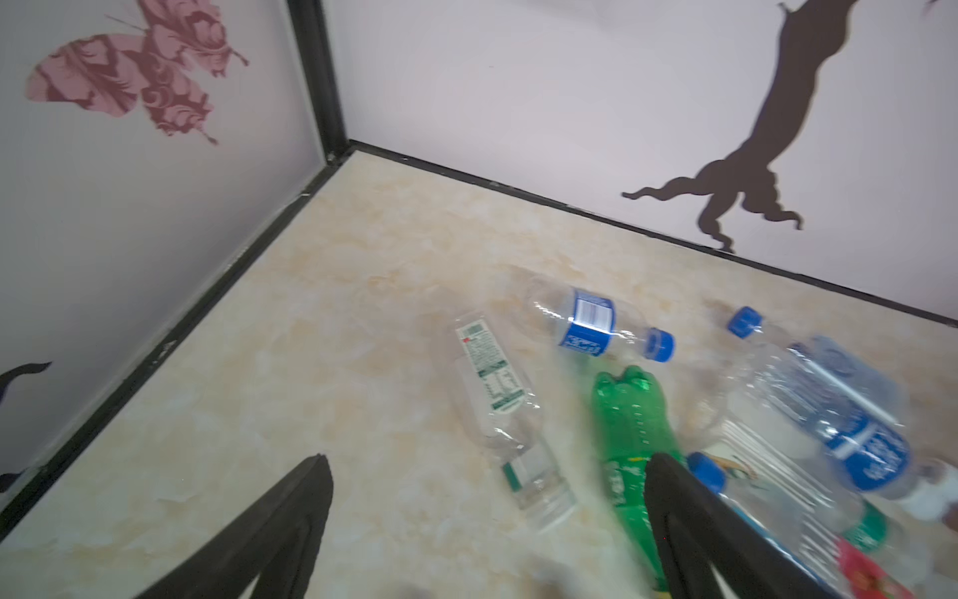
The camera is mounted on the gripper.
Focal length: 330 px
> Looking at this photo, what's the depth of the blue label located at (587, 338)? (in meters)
Roughly 0.323 m.
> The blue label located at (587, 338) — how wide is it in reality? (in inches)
Roughly 1.6 in.
